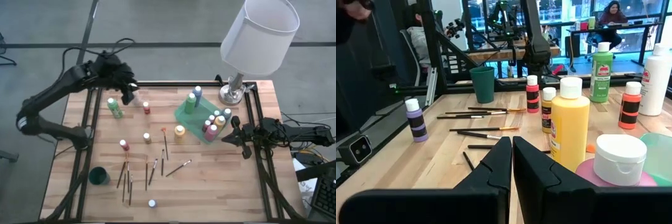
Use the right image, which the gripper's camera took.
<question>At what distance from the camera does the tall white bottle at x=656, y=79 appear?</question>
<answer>45.4 centimetres</answer>
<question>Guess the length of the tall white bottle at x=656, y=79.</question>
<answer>16.5 centimetres</answer>
